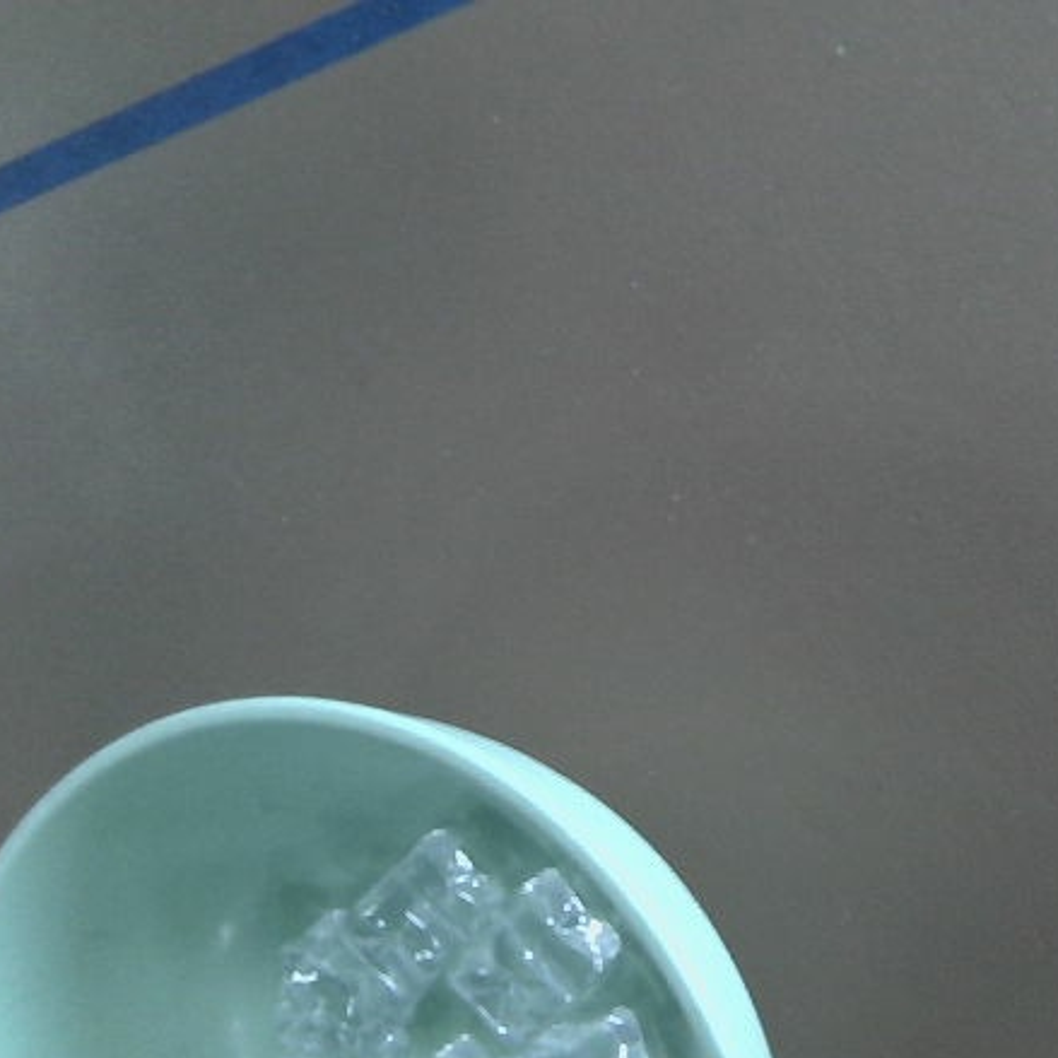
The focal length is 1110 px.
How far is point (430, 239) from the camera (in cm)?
21.1
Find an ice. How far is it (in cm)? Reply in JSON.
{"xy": [473, 1015], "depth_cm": 19.0}
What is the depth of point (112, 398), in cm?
23.1
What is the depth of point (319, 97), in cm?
21.9
